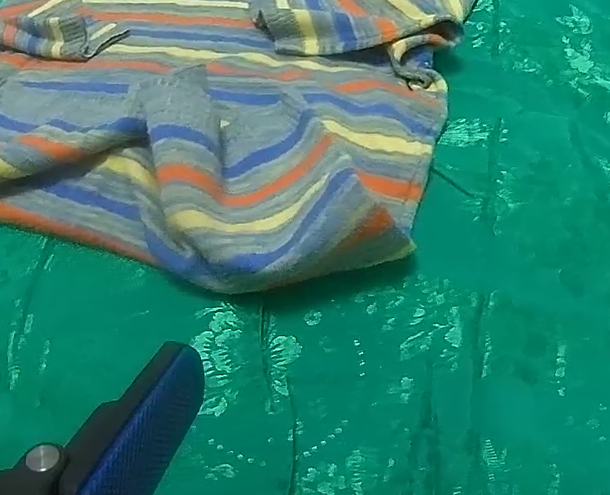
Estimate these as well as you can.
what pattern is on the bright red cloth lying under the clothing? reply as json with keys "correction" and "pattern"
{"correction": "the cloth is green, not red", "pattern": "pale floral shapes"}
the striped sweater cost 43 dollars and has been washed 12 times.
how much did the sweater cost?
the sweater cost 43 dollars.
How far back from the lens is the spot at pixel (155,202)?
250 mm
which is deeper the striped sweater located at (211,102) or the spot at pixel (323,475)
the striped sweater located at (211,102)
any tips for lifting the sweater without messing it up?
grab a good fold of fabric gently and lift slowly so it doesn't stretch or snag.
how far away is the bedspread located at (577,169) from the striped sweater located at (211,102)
222 mm
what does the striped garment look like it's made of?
soft knitted yarn
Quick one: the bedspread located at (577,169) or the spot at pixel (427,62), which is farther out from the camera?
the spot at pixel (427,62)
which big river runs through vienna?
the danube
